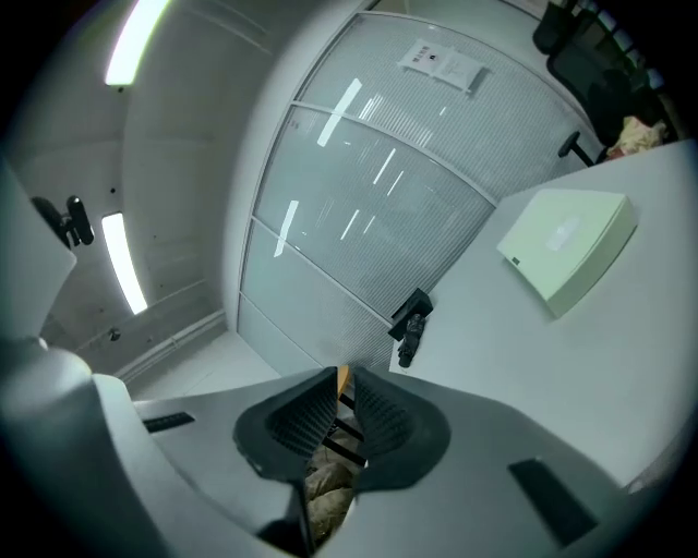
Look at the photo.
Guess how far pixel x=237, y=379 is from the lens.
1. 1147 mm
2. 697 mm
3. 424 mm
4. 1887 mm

4.

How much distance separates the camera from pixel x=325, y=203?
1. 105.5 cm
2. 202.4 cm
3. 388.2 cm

1.

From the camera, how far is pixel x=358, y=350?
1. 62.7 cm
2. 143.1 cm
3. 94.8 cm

2.

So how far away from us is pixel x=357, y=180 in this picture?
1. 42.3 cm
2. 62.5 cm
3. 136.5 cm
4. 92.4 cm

4.

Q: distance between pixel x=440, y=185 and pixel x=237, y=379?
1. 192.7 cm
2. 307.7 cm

2.

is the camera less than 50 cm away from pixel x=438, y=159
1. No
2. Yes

1.

